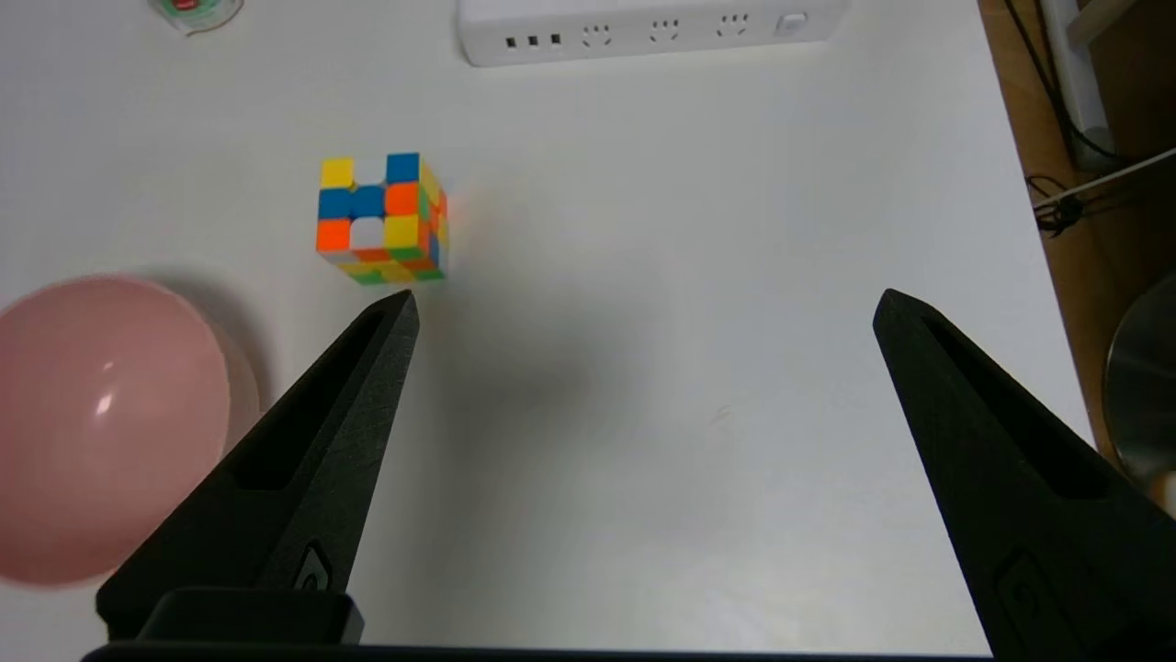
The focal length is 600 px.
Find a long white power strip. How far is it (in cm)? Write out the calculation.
Pixel: (648, 28)
Endpoints: (457, 34), (832, 34)
Size in the image = 832 - 457 = 375 px
Physical size ≈ 24.0 cm
Distance = focal length * physical size / size in the image = 600 * 24.0 / 375 = 38.4 cm
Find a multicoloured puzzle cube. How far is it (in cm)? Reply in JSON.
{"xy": [382, 220], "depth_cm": 31.4}
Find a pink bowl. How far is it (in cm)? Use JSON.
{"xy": [101, 428], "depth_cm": 34.1}
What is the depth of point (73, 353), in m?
0.331
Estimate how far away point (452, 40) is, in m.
0.404
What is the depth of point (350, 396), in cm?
8.8
